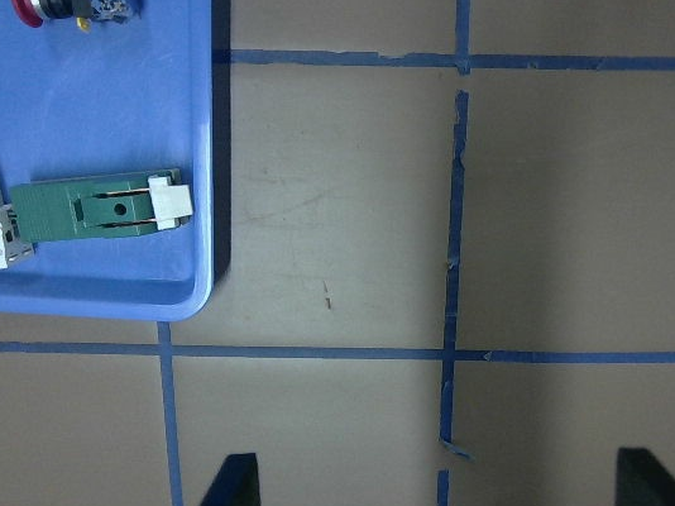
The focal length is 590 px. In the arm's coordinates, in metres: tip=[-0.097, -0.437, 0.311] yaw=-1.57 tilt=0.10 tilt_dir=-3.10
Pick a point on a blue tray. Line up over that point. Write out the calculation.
Blue tray: pixel (108, 101)
Spot straight below the gripper: (403, 241)
Offset right in the image ≈ -0.224 m
Offset up in the image ≈ 0.114 m
Image right, in the arm's axes = (cos(yaw), sin(yaw)) = (cos(-1.57), sin(-1.57)) = (0.001, -1.000)
Image up, in the arm's axes = (-sin(yaw), cos(yaw)) = (1.000, 0.001)
Move = offset right × image right + offset up × image up = -0.224 × (0.001, -1.000) + 0.114 × (1.000, 0.001) = (0.114, 0.224) m
Goal = tip + move = (-0.097, -0.437) + (0.114, 0.224) = (0.017, -0.213) m
Distance to move = √(0.114² + 0.224²) = 0.251 m
Lined up to begin with (within 0.02 m)? 0.251 ≥ 0.02, so no
